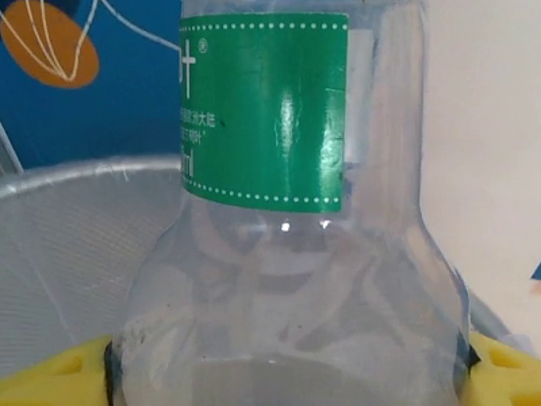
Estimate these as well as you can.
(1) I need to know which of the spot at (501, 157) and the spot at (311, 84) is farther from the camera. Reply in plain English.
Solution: The spot at (501, 157), it's more distant.
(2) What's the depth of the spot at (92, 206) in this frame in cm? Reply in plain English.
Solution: Estimated at 22.5 centimetres.
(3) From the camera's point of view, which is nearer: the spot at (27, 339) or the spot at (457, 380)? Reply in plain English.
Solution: The nearer one is the spot at (457, 380).
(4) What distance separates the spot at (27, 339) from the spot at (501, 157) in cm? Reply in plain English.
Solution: Best guess: 25.6 centimetres.
